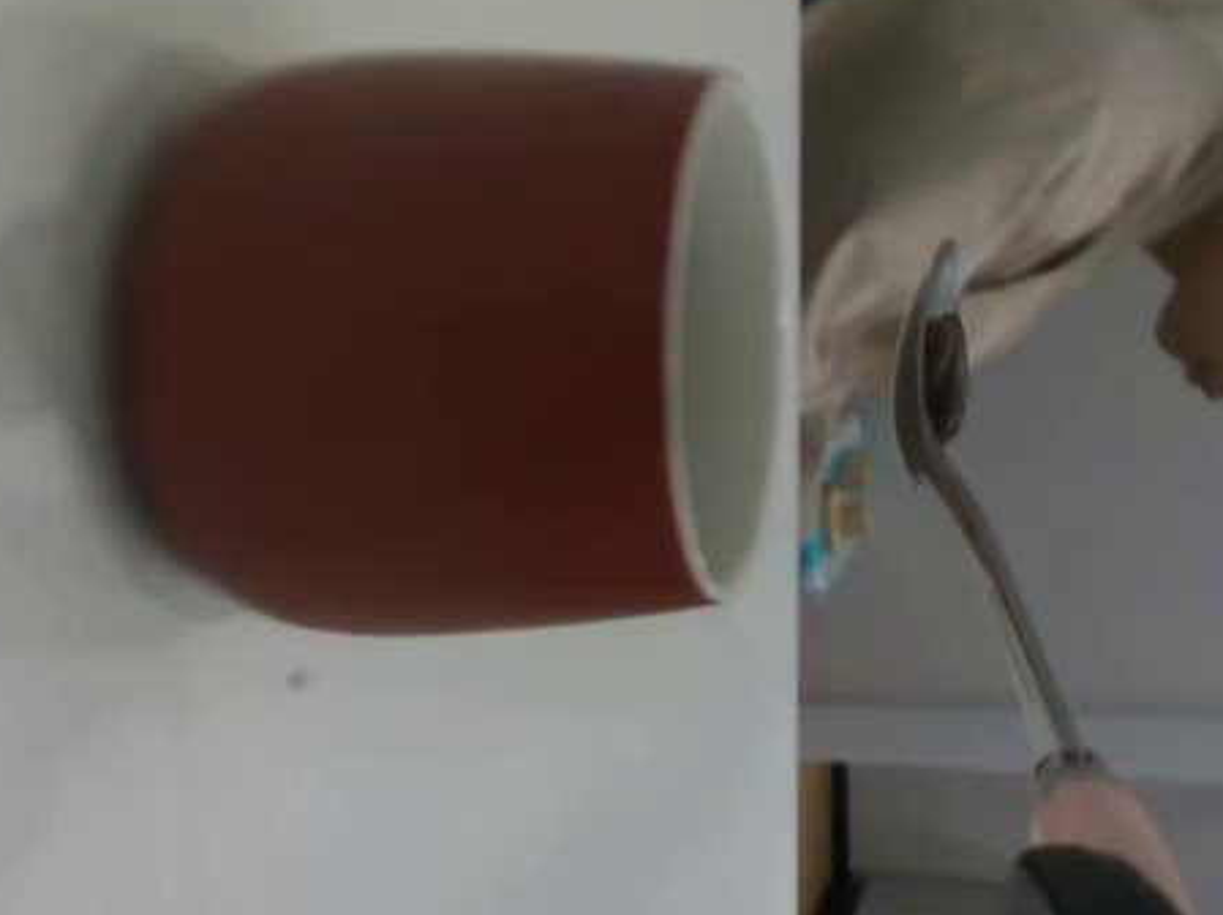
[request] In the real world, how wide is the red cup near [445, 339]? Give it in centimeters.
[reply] 11.4 centimeters
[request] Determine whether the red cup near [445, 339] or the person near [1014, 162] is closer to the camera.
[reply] The red cup
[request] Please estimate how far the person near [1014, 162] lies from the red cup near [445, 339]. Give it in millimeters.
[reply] 808 millimeters
